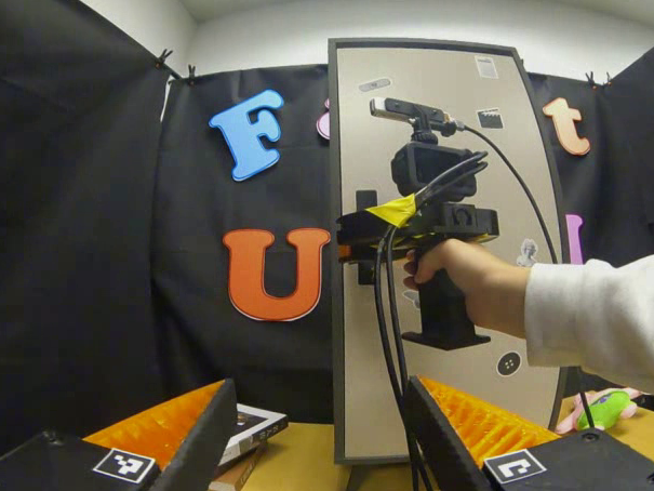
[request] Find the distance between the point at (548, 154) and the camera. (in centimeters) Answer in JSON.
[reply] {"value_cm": 50.8}
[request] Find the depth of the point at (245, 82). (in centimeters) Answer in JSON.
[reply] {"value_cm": 111.1}
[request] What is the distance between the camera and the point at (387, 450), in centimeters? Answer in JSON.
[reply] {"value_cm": 45.6}
